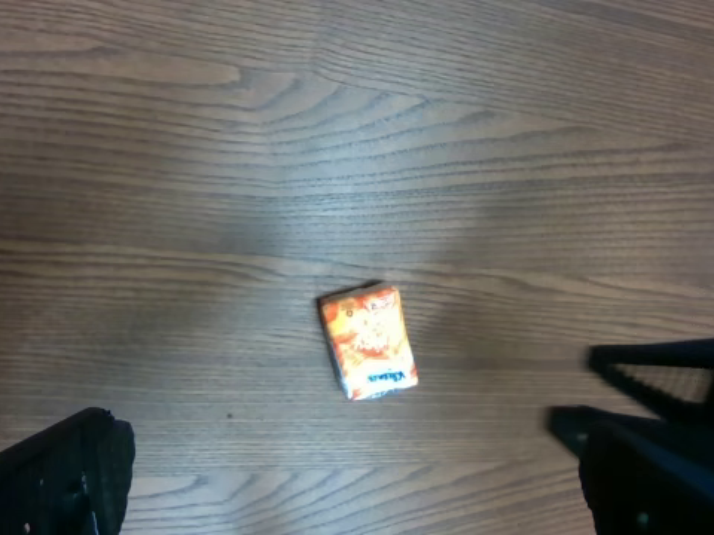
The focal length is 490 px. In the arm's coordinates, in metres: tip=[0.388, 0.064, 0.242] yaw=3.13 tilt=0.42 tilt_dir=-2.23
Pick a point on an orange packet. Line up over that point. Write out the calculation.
Orange packet: at (362, 312)
Going straight down, the gripper lands at: (260, 272)
Error right in the image ≈ 0.064 m
Error up in the image ≈ -0.024 m
Image right, in the arm's axes = (cos(yaw), sin(yaw)) = (cos(3.13), sin(3.13)) = (-1.000, 0.012)
Image up, in the arm's axes = (-sin(yaw), cos(yaw)) = (-0.012, -1.000)
Move = error right × image right + error up × image up = 0.064 × (-1.000, 0.012) + (-0.024) × (-0.012, -1.000) = (-0.064, 0.025) m
Target = tip + move = (0.388, 0.064) + (-0.064, 0.025) = (0.324, 0.089) m
Length of the move = √((-0.064)² + 0.025²) = 0.069 m
Lined up already (within 0.02 m)? 0.069 ≥ 0.02, so no
